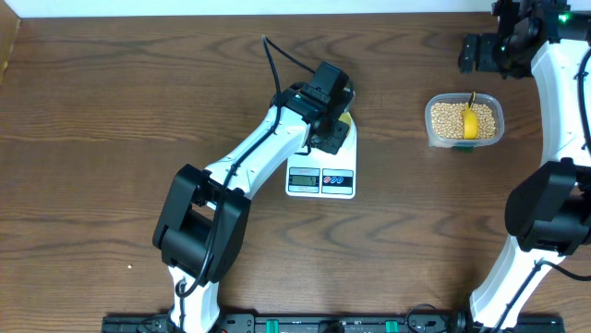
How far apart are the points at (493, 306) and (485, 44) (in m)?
0.435
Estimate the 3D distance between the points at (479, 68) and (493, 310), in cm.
40.1
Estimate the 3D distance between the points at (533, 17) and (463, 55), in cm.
17.3
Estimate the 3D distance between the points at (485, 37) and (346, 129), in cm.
28.7
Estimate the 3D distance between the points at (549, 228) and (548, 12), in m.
0.288
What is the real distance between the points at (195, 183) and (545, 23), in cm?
49.3
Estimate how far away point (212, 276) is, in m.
0.491
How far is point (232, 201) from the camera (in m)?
0.470
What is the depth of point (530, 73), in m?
0.736
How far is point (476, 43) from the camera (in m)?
0.753
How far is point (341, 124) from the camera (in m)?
0.790
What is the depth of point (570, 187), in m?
0.466
